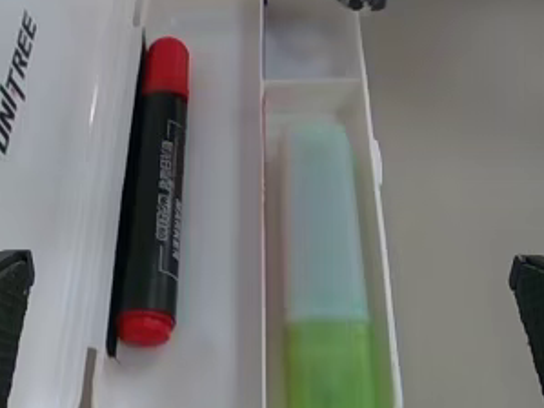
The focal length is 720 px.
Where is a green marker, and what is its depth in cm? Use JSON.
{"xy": [332, 397], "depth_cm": 20.9}
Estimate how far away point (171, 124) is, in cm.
25.3
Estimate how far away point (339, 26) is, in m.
0.293
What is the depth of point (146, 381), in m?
0.222
